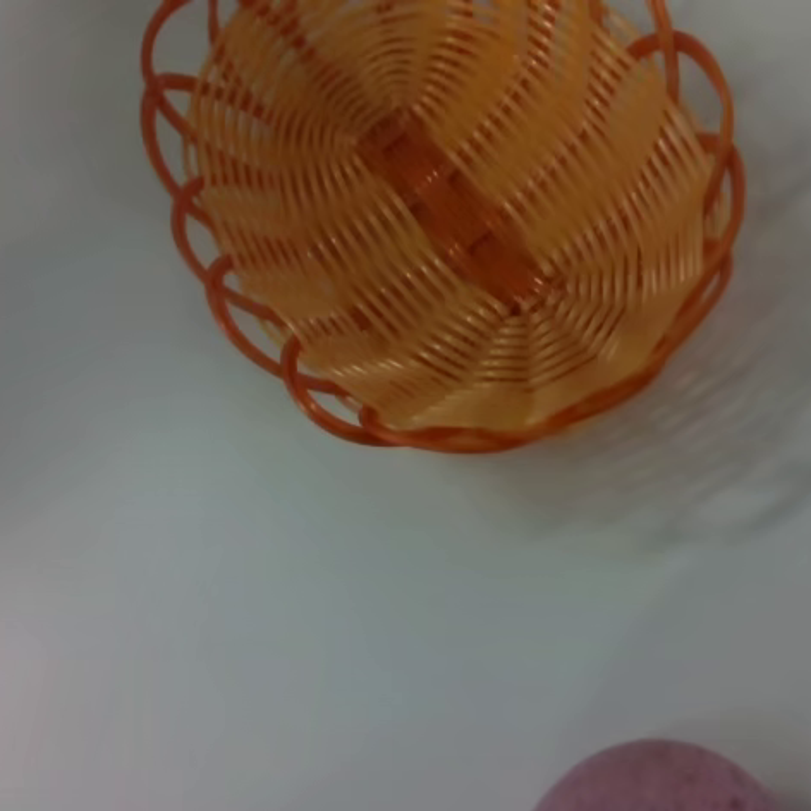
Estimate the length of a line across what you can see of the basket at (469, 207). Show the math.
Physical size ≈ 16.5 cm
Opposite edges: (172, 226), (737, 226)
Size in pixels = 737 - 172 = 565 px
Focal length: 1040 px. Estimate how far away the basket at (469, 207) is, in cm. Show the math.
Distance from the camera = focal length * physical size / size in pixels = 1040 * 16.5 / 565 = 30.4 cm
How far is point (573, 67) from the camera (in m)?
0.277
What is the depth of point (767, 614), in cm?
22.9
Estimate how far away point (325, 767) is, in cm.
24.6
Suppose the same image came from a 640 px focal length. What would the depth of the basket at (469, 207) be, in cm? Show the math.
Distance from the camera = focal length * physical size / size in pixels = 640 * 16.5 / 565 = 18.7 cm
